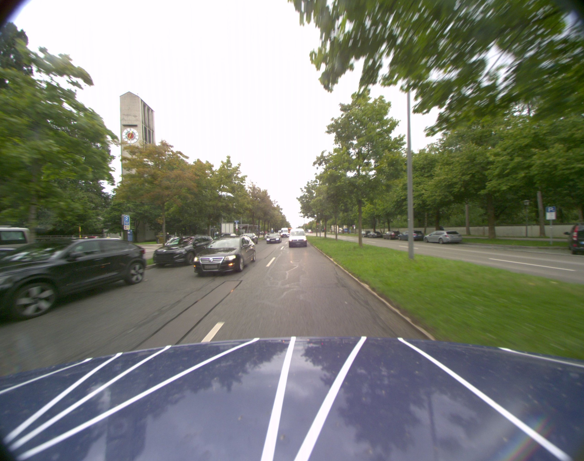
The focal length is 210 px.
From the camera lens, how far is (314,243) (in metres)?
22.2

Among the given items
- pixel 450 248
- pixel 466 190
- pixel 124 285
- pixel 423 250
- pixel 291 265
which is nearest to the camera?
pixel 124 285

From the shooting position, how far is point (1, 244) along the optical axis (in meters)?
11.2

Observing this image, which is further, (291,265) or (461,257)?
(461,257)

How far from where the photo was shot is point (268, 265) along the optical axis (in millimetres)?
10211

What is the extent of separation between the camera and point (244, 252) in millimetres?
8968

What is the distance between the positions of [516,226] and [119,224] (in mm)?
57236

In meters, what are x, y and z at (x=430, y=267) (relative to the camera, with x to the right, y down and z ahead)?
(4.82, 1.28, 7.16)

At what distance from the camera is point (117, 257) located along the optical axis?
641cm

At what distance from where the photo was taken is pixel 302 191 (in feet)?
103

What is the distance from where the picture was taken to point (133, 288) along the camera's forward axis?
22.4 ft

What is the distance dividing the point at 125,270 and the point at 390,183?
44.8 feet

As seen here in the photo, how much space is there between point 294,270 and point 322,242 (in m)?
15.7

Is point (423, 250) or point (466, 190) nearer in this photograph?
point (423, 250)

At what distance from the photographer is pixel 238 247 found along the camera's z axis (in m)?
9.91

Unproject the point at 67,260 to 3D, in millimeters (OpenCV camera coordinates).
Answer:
(-5365, 726, 5023)

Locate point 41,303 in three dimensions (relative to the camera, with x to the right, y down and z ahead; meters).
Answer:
(-5.29, 1.55, 4.44)

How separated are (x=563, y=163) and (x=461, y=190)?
388 inches

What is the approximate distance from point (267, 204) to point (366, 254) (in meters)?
29.1

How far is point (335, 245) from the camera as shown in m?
18.9

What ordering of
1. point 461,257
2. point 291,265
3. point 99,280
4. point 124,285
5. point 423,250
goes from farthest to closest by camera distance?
point 423,250 → point 461,257 → point 291,265 → point 124,285 → point 99,280

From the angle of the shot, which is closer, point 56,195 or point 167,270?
point 56,195

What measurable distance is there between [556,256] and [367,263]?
1400 cm
